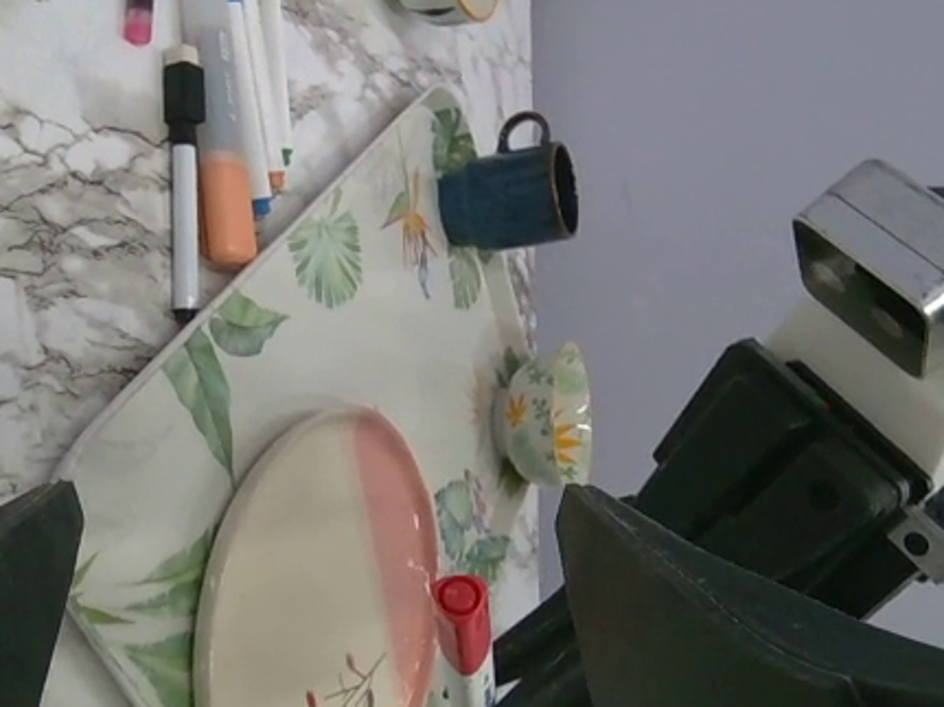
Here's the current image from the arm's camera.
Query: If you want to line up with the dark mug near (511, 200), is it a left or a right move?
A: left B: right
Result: B
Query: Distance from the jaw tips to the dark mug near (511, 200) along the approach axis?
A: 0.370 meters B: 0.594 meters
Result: A
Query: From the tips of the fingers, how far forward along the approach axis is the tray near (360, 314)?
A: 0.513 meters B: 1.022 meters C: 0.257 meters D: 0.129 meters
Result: C
